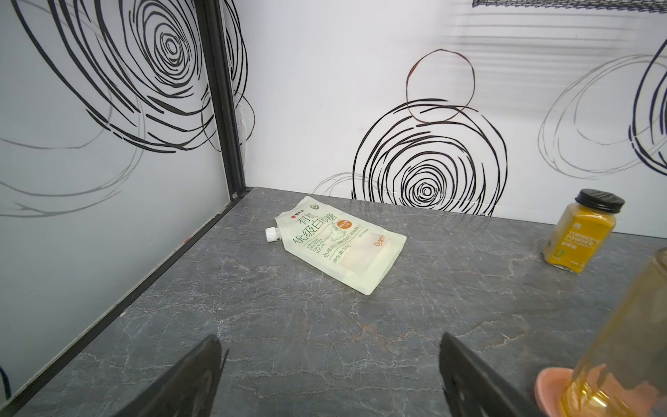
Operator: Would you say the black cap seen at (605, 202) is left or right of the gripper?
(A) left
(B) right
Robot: B
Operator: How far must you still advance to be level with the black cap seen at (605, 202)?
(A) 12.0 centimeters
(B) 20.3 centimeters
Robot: B
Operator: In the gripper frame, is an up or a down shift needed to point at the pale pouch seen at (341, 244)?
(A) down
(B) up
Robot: A
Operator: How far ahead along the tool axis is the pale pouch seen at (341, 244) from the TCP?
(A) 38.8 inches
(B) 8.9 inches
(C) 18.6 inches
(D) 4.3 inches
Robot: B
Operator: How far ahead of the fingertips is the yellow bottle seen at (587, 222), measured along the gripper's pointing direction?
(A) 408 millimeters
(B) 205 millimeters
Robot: B
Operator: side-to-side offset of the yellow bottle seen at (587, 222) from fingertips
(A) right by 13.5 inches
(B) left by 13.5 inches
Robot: A
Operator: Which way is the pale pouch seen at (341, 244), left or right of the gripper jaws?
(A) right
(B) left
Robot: A
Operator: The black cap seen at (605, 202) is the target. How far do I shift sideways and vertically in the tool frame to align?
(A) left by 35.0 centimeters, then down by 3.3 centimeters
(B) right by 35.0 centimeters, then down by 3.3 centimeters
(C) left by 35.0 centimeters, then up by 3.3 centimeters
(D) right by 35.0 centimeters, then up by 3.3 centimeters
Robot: B
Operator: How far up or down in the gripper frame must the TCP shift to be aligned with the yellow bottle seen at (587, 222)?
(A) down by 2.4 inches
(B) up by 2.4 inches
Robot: A
